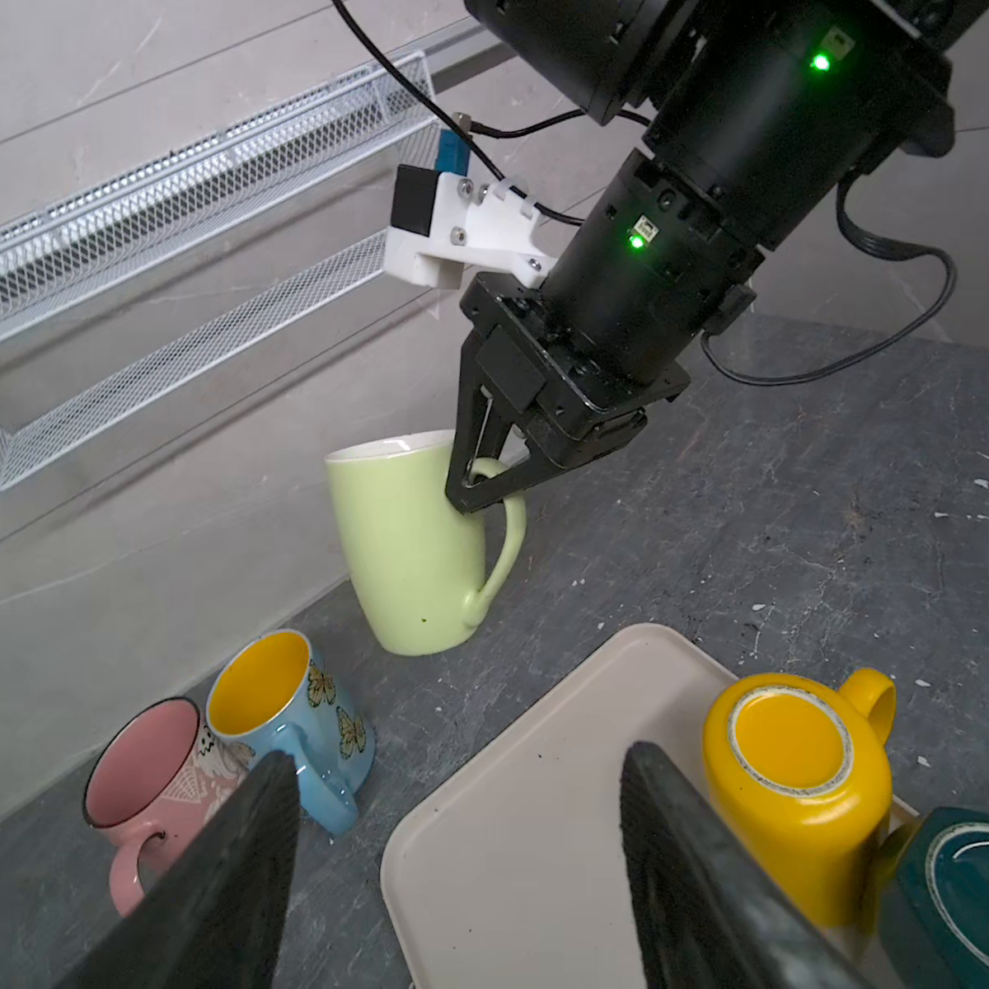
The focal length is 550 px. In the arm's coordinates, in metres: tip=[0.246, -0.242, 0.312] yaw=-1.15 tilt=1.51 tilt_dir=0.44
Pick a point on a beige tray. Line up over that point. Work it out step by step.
Beige tray: at (505, 888)
Going straight down, the gripper lands: below the image
Offset right in the image ≈ -0.072 m
Offset up in the image ≈ 0.121 m
Image right, in the arm's axes = (cos(yaw), sin(yaw)) = (cos(-1.15), sin(-1.15)) = (0.408, -0.913)
Image up, in the arm's axes = (-sin(yaw), cos(yaw)) = (0.913, 0.408)
Move = offset right × image right + offset up × image up = -0.072 × (0.408, -0.913) + 0.121 × (0.913, 0.408) = (0.081, 0.115) m
Goal = tip + move = (0.246, -0.242) + (0.081, 0.115) = (0.327, -0.127) m
Length of the move = √(0.081² + 0.115²) = 0.141 m
Lined up to begin with (within 0.02 m)? 0.141 ≥ 0.02, so no
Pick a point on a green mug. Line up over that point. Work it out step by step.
Green mug: at (423, 582)
Going straight down, the gripper lands: below the image
Offset right in the image ≈ -0.046 m
Offset up in the image ≈ 0.159 m
Image right, in the arm's axes = (cos(yaw), sin(yaw)) = (cos(-1.15), sin(-1.15)) = (0.408, -0.913)
Image up, in the arm's axes = (-sin(yaw), cos(yaw)) = (0.913, 0.408)
Move = offset right × image right + offset up × image up = -0.046 × (0.408, -0.913) + 0.159 × (0.913, 0.408) = (0.126, 0.107) m
Goal = tip + move = (0.246, -0.242) + (0.126, 0.107) = (0.372, -0.135) m
Length of the move = √(0.126² + 0.107²) = 0.165 m
Lined up to begin with (within 0.02 m)? 0.165 ≥ 0.02, so no
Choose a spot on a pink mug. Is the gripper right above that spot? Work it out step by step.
Pink mug: at (171, 791)
Going straight down, the gripper lands: below the image
Offset right in the image ≈ -0.262 m
Offset up in the image ≈ 0.160 m
Image right, in the arm's axes = (cos(yaw), sin(yaw)) = (cos(-1.15), sin(-1.15)) = (0.408, -0.913)
Image up, in the arm's axes = (-sin(yaw), cos(yaw)) = (0.913, 0.408)
Move = offset right × image right + offset up × image up = -0.262 × (0.408, -0.913) + 0.160 × (0.913, 0.408) = (0.039, 0.304) m
Goal = tip + move = (0.246, -0.242) + (0.039, 0.304) = (0.285, 0.062) m
Length of the move = √(0.039² + 0.304²) = 0.306 m
Lined up (within 0.02 m)? 0.306 ≥ 0.02, so no
